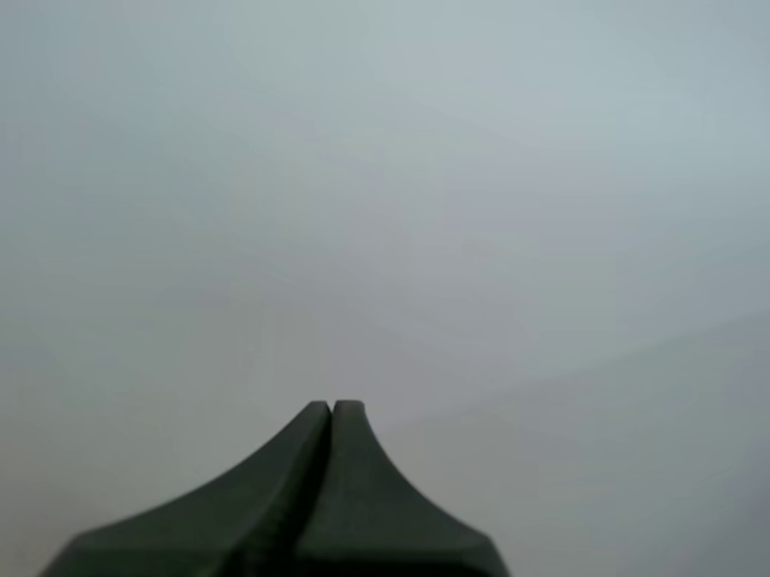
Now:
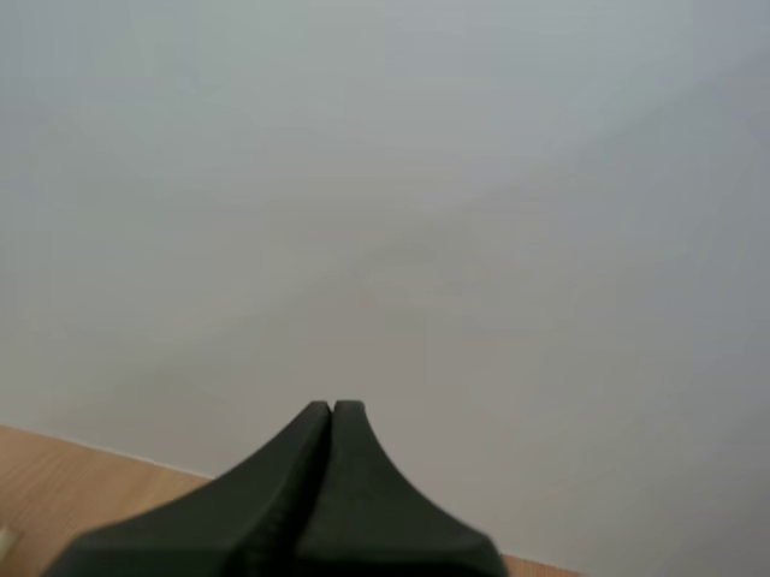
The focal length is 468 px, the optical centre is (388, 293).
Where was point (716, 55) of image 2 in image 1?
[502, 381]
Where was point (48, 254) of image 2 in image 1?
out of view
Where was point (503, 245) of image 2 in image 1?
hidden
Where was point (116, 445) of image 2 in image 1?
out of view
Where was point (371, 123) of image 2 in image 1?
[236, 388]
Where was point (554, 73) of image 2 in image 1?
[386, 375]
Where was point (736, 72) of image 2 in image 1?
[516, 394]
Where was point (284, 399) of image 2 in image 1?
out of view
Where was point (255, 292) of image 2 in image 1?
[119, 504]
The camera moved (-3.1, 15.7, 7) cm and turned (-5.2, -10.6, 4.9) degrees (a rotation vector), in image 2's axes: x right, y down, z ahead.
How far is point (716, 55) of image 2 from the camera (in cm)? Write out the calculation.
Match in image 1: (502, 381)
Lens distortion: small
With the camera's turn undone = (502, 381) rotated by (5.2, 10.6, -4.9) degrees = (603, 328)
Disparity in y = 328 - 55 = 273 px
Pixels from centre = 328 - 293 = 35 px
Depth = (focal length × move down - pixels from centre × move ahead) / disparity = (468 × 15.7 - 35 × 7) / 273 = (7347.6 - 245) / 273 = 7102.6 / 273 = 26.0 cm
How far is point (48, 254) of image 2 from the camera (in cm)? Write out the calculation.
Match in image 1: out of view, so can't triangulate
Estimated depth ≈ 39.4 cm
